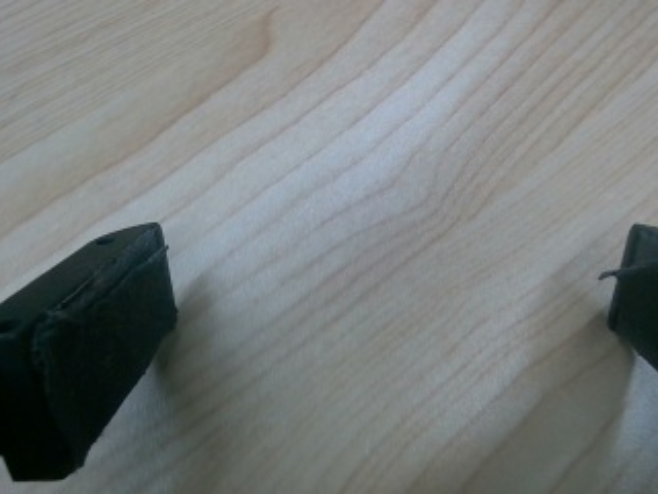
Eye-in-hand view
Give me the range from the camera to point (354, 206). 0.110 meters
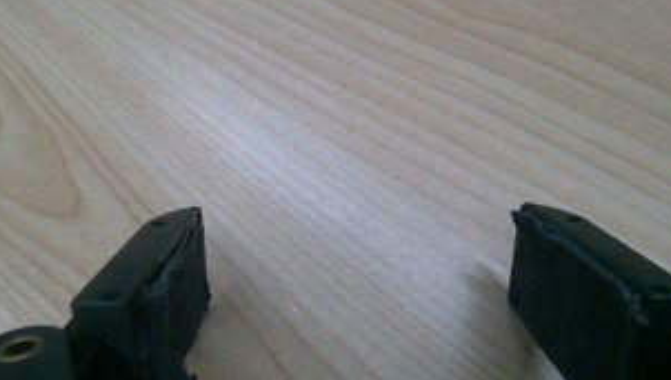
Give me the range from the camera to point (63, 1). 0.156 meters
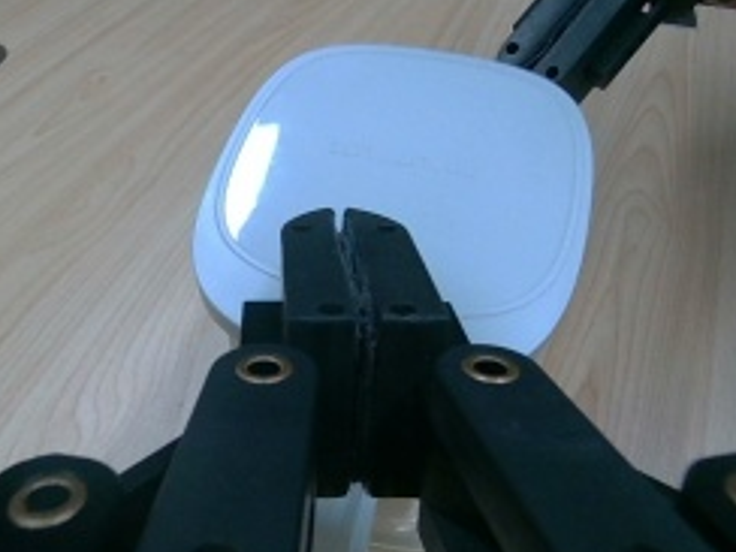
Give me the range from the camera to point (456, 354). 0.079 meters
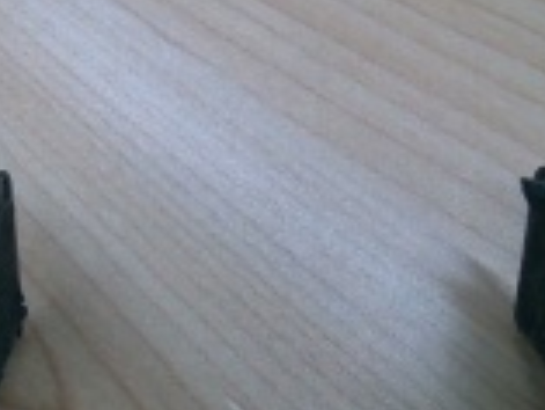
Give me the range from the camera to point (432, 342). 0.108 meters
